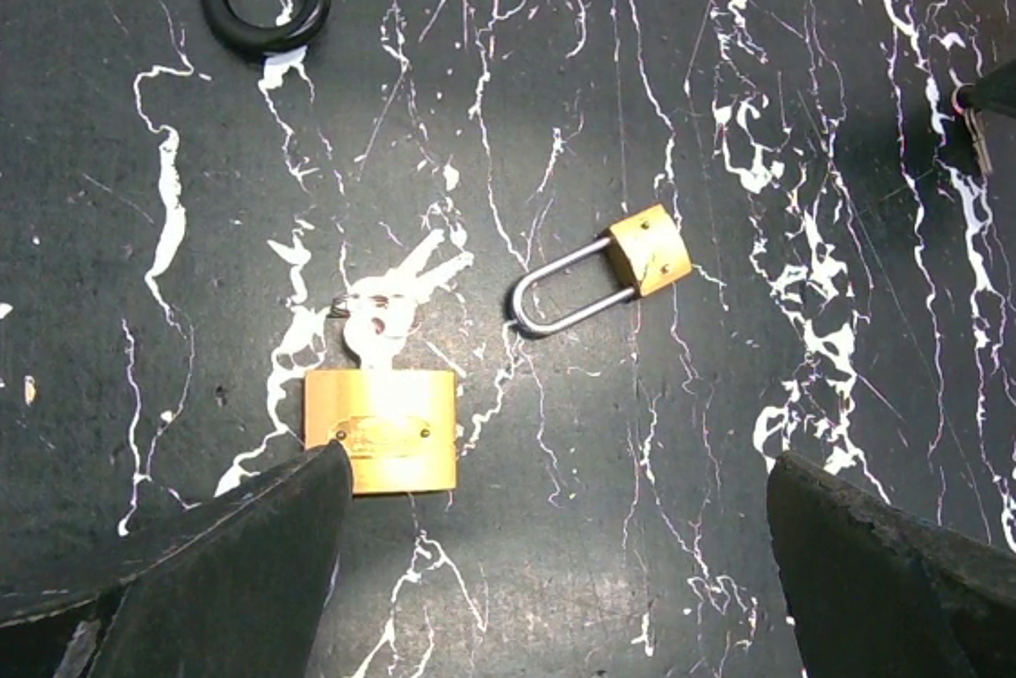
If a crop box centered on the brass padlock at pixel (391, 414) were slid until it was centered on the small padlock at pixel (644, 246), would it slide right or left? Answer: right
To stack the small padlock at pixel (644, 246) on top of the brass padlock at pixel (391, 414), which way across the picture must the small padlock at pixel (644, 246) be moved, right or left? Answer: left
